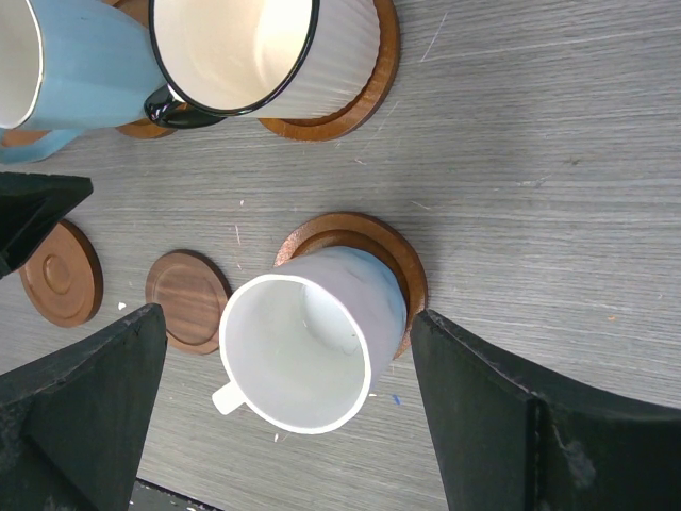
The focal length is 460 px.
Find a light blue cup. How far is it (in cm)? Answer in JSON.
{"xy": [52, 58], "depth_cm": 23.6}
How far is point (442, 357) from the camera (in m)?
0.119
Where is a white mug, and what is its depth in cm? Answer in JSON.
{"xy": [313, 319], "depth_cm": 32.8}
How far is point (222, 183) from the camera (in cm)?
34.6
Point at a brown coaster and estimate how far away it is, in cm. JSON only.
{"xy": [337, 229], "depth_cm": 30.5}
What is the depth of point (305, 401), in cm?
26.0
